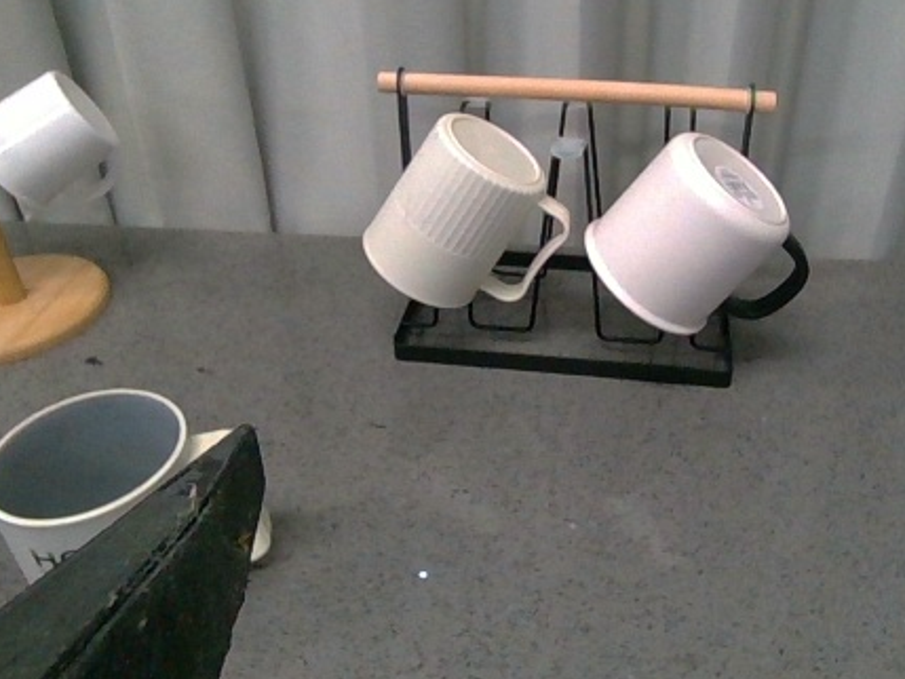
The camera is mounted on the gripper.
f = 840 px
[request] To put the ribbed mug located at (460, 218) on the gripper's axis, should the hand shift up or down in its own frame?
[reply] down
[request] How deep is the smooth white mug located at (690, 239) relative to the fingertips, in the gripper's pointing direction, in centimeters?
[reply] ~33.1 centimeters
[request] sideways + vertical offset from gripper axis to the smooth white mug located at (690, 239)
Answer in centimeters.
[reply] right 8.4 centimeters, down 15.3 centimeters
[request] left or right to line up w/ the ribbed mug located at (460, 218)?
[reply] left
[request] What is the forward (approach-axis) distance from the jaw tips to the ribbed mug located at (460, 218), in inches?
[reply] ~14.1 inches
